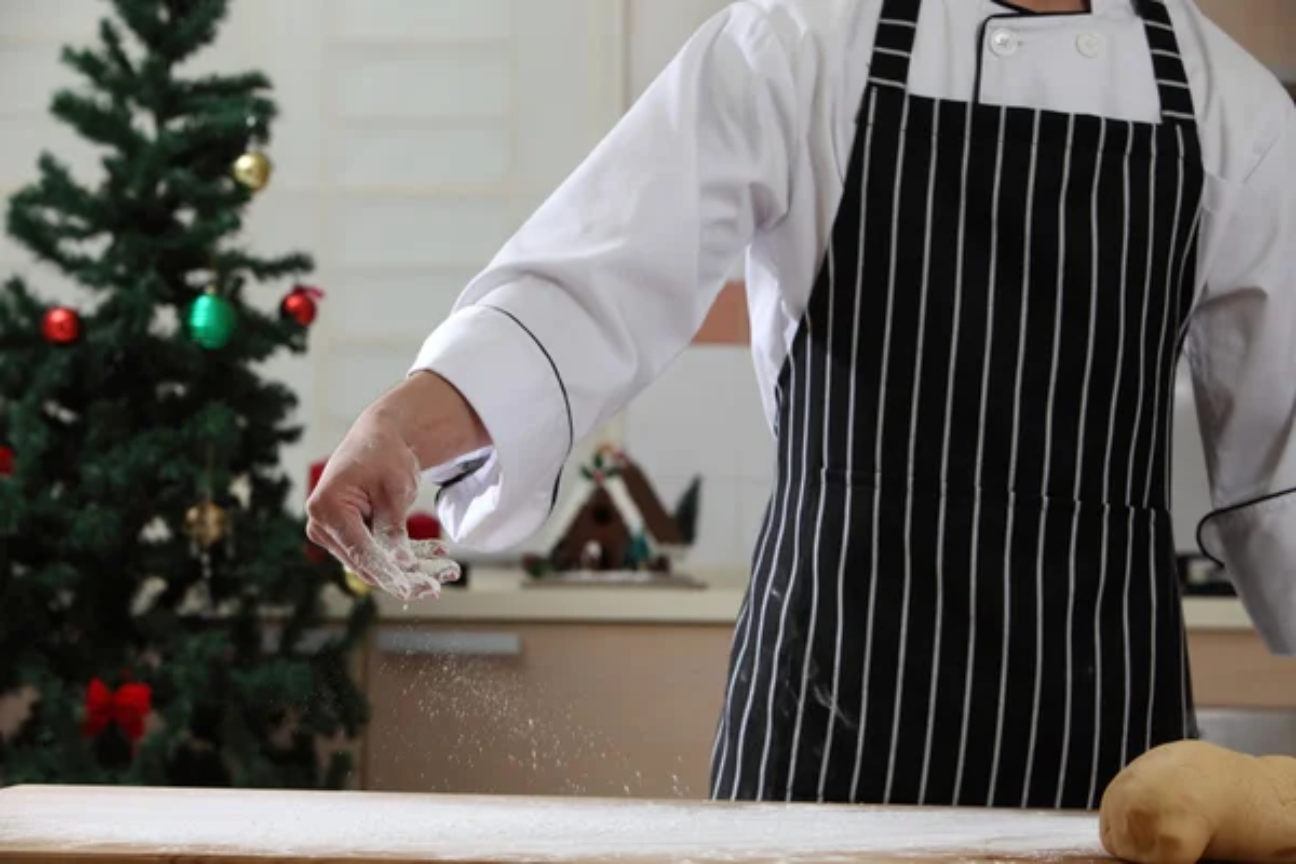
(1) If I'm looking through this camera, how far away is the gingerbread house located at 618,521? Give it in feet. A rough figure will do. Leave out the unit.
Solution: 12
